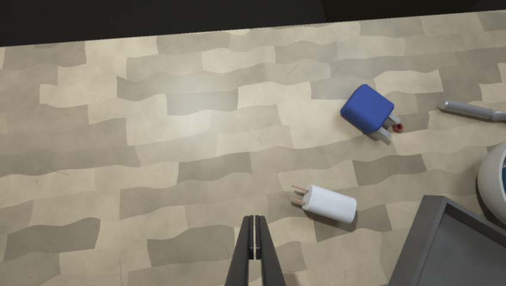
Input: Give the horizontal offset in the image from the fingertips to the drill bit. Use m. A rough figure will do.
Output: Right 0.26 metres
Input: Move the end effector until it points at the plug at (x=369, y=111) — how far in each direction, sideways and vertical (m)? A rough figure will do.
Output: Right 0.13 metres, up 0.07 metres
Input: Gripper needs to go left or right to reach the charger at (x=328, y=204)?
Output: Right
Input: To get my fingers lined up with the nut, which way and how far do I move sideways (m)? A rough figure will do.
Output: Right 0.17 metres
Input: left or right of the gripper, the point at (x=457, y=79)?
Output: Right
